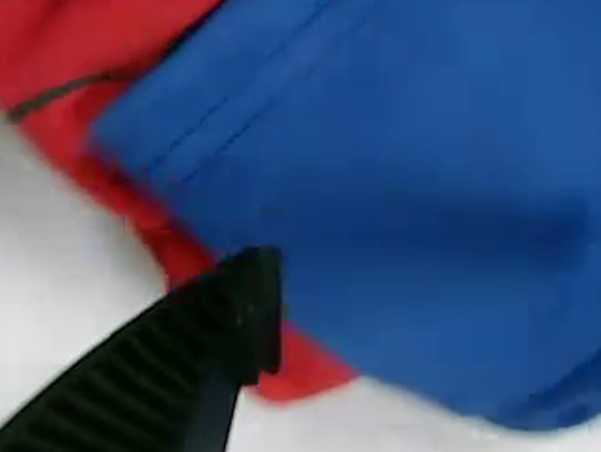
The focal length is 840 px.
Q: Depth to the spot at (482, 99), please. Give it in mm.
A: Around 189 millimeters.
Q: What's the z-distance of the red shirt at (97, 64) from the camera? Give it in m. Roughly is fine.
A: Around 0.20 meters.
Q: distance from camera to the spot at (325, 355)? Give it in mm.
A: Around 215 millimeters.
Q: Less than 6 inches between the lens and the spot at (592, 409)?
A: No.
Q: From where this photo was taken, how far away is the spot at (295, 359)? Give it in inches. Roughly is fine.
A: Around 8 inches.
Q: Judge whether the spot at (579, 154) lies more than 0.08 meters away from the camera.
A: Yes.
